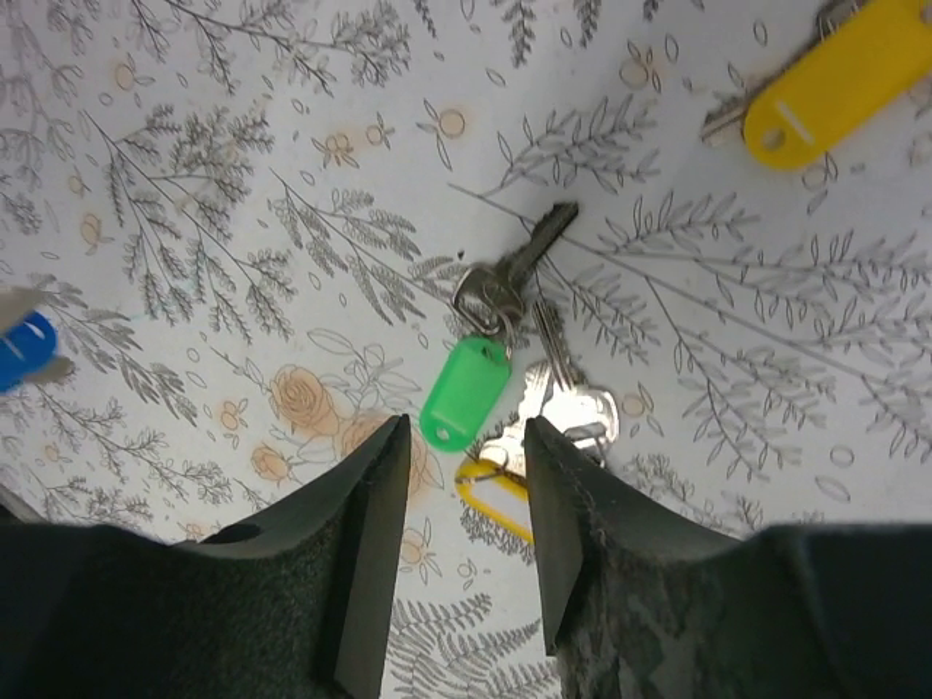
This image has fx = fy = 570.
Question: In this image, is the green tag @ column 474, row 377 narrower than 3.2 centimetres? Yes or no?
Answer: yes

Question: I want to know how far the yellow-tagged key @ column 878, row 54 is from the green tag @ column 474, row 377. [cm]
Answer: roughly 14.0 centimetres

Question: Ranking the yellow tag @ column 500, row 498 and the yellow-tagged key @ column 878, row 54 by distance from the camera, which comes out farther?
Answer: the yellow tag

